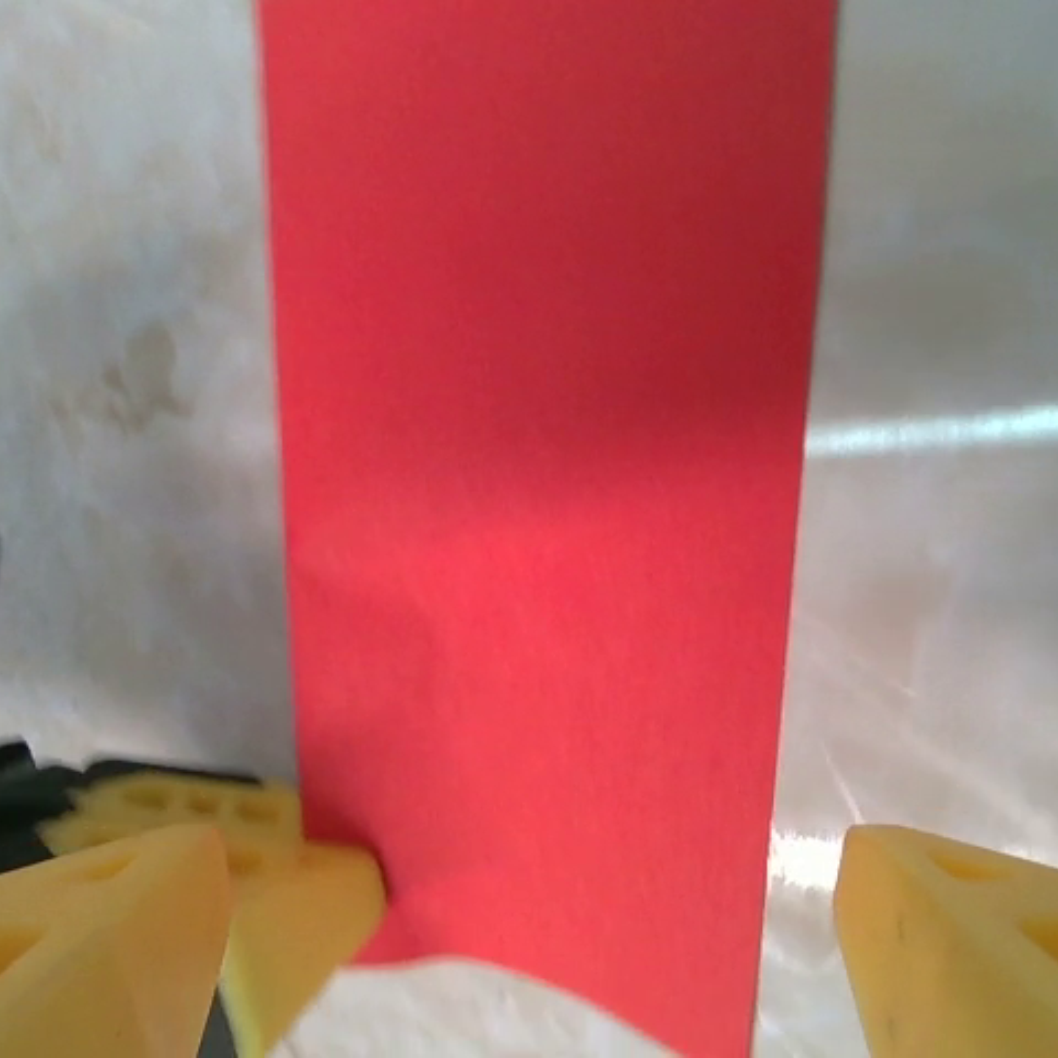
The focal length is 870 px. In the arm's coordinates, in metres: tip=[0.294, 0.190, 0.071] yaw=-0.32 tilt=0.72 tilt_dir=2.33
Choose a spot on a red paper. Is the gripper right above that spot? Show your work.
Red paper: at (545, 208)
Where the gripper would land: (764, 711)
Error right in the picture: about -0.041 m
Error up in the picture: about 0.085 m
Picture right, in the arm's axes = (cos(yaw), sin(yaw)) = (cos(-0.32), sin(-0.32)) = (0.949, -0.315)
Picture up, in the arm's axes = (-sin(yaw), cos(yaw)) = (0.315, 0.949)
Move = error right * picture right + error up * picture up = -0.041 * (0.949, -0.315) + 0.085 * (0.315, 0.949) = (-0.012, 0.094) m
Target = tip + move = (0.294, 0.190) + (-0.012, 0.094) = (0.282, 0.284) m
Distance to move = sqrt((-0.012)^2 + 0.094^2) = 0.095 m
Lined up (within 0.02 m)? 0.095 >= 0.02, so no
